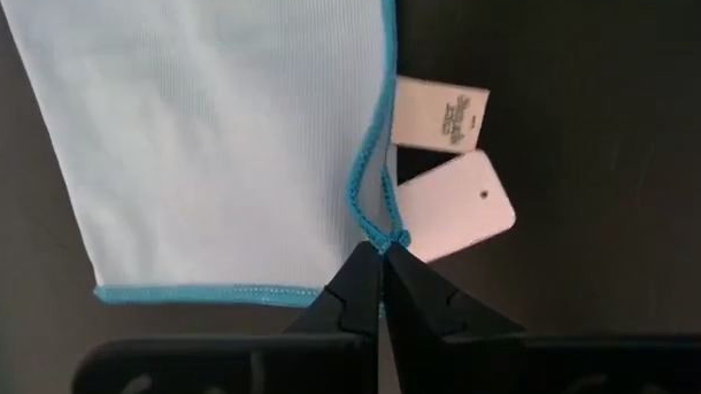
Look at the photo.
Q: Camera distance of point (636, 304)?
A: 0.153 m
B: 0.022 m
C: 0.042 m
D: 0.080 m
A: A: 0.153 m
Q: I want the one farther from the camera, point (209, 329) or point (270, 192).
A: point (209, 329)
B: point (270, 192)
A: A: point (209, 329)
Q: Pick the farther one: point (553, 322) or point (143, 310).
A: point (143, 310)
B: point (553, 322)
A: A: point (143, 310)
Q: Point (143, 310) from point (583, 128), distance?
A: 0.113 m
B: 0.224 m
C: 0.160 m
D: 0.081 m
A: B: 0.224 m
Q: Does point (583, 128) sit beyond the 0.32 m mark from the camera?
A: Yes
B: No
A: B: No
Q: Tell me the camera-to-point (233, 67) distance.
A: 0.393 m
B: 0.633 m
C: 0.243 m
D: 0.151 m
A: D: 0.151 m
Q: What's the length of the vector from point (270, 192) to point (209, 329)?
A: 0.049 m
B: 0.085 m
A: B: 0.085 m
